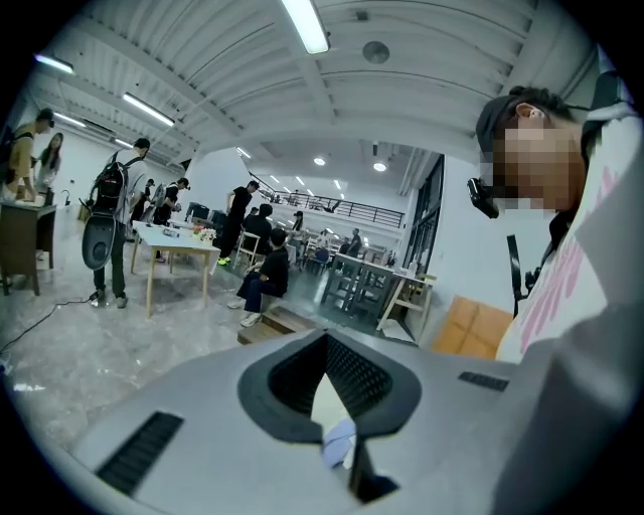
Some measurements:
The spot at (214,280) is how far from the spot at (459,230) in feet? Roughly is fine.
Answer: 12
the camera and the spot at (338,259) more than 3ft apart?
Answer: yes
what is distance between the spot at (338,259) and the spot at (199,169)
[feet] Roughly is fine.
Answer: 13
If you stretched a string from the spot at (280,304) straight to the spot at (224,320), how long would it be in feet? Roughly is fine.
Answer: 2
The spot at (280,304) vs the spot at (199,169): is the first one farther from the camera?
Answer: no
